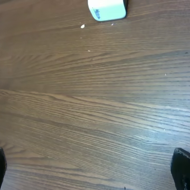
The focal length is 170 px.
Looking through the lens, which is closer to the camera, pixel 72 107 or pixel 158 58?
pixel 158 58

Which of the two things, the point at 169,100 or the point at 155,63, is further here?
the point at 155,63

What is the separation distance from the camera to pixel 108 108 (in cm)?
39.4

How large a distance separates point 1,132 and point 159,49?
505mm

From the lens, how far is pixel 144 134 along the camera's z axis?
0.349 m

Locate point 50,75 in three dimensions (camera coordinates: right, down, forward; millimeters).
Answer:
(-129, -56, 493)

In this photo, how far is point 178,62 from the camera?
356 millimetres

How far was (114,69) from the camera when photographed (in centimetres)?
41.3

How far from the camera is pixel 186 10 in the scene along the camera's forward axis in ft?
1.228

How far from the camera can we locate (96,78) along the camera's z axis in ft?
1.401

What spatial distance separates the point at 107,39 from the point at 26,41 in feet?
0.995

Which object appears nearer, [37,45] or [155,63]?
[155,63]

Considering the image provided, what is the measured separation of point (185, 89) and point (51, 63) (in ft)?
1.161

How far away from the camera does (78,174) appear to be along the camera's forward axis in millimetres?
386

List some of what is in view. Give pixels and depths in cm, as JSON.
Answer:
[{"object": "scanner", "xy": [106, 8], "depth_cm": 41.5}]

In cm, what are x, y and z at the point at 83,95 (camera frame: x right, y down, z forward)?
(-2.9, 0.2, 43.0)

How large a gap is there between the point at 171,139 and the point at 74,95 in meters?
0.241

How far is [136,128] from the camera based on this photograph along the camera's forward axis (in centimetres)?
35.8
